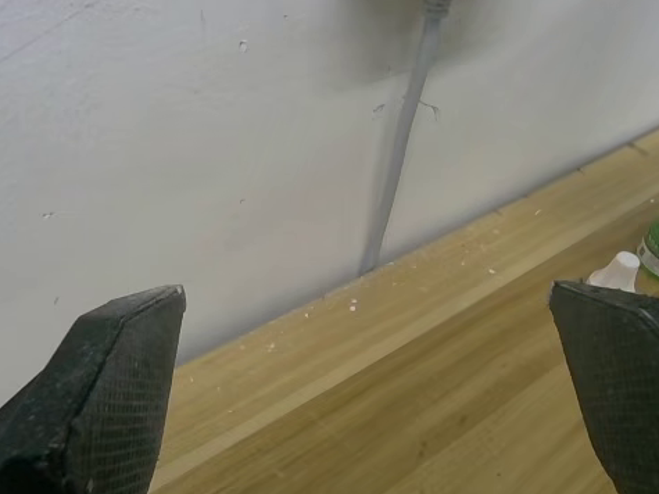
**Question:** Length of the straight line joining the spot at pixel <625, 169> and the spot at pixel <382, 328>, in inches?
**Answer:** roughly 10.9 in

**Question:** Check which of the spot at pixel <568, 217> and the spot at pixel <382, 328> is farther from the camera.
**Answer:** the spot at pixel <568, 217>

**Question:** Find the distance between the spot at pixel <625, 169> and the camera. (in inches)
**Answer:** roughly 17.9 in

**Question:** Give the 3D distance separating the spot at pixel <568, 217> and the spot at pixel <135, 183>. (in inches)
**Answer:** roughly 12.2 in

